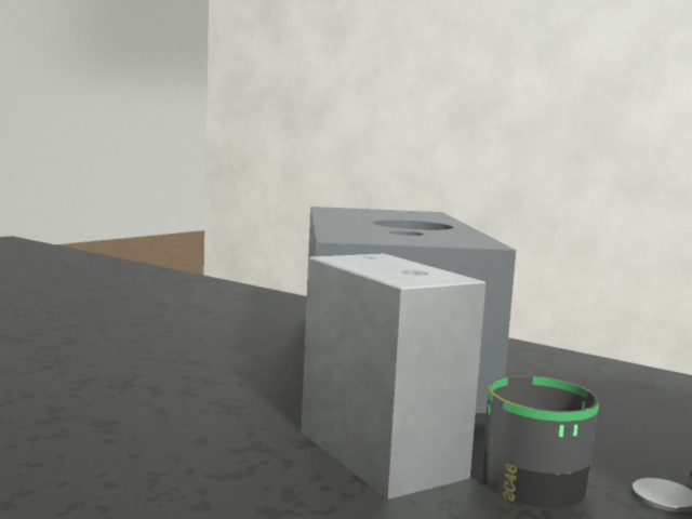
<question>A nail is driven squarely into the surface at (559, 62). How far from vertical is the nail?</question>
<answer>90°.</answer>
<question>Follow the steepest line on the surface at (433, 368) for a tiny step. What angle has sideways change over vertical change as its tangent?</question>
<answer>0°.</answer>
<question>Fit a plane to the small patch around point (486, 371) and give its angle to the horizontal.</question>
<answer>90°.</answer>
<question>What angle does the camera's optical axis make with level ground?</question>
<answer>9°.</answer>
